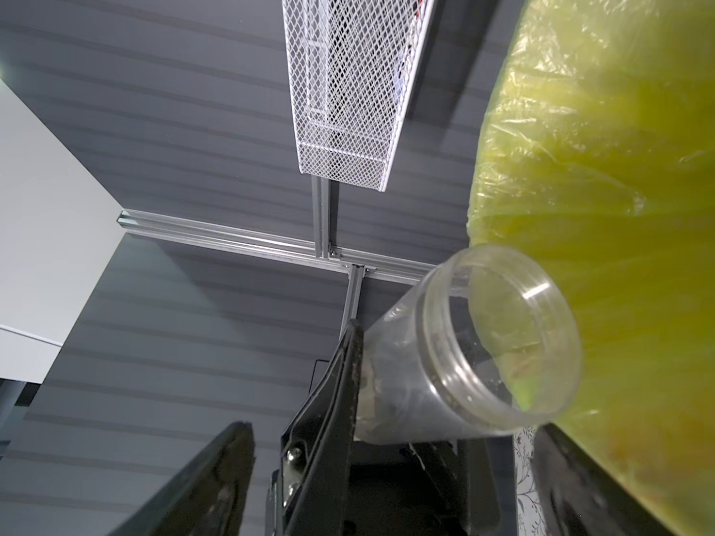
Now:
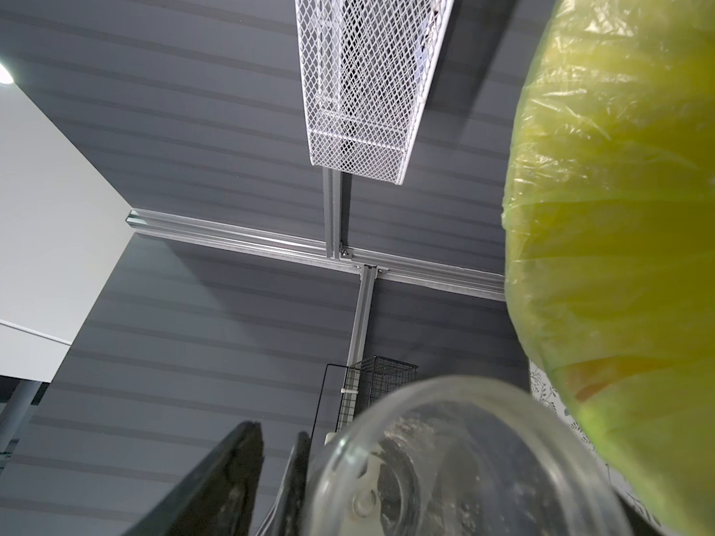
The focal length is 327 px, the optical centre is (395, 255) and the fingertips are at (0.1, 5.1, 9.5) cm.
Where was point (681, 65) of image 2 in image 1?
[612, 101]
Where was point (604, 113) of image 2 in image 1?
[551, 138]
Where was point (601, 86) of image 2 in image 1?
[548, 116]
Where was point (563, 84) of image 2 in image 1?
[518, 113]
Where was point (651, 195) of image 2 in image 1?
[588, 209]
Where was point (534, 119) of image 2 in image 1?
[494, 142]
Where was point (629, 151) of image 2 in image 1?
[571, 172]
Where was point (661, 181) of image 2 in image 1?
[597, 198]
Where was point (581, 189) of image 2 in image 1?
[532, 204]
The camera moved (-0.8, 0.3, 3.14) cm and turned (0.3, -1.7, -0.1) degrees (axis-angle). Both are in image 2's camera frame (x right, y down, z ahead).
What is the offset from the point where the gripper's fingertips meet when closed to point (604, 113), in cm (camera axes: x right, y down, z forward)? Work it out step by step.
Match in image 1: (551, 138)
Lens distortion: small
Without the rotation = (551, 138) rotated by (-0.3, 1.7, 0.1) degrees = (563, 138)
Parallax in x = 563 - 604 = -41 px
Pixels from centre = 563 - 395 = 168 px
Depth = (focal length * move right - pixels from centre * move ahead) / parallax = (327 * (-0.8) - 168 * 3.14) / (-41) = (-261.6 - 527.52) / (-41) = -789.12 / (-41) = 19.2 cm
Right of the camera ~ 12.3 cm
Down from the camera ~ -7.9 cm
From the fingertips = (right, down, depth) - fingertips = (12.3, -7.9, 19.2) - (0.1, 5.1, 9.5) = (12.2, -13.0, 9.7) cm
Between the fingers? no
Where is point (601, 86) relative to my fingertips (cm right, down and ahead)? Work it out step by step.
Match in image 1: (548, 116)
Lens distortion: small
Without the rotation = (548, 116) rotated by (-0.3, 1.7, 0.1) degrees = (560, 116)
Parallax in x = 560 - 601 = -41 px
Pixels from centre = 560 - 395 = 165 px
Depth = (focal length * move right - pixels from centre * move ahead) / parallax = (327 * (-0.8) - 165 * 3.14) / (-41) = (-261.6 - 518.1) / (-41) = -779.7 / (-41) = 19.0 cm
Right of the camera ~ 12.0 cm
Down from the camera ~ -9.2 cm
From the fingertips = (right, down, depth) - fingertips = (12.0, -9.2, 19.0) - (0.1, 5.1, 9.5) = (11.9, -14.3, 9.5) cm
Between the fingers? no
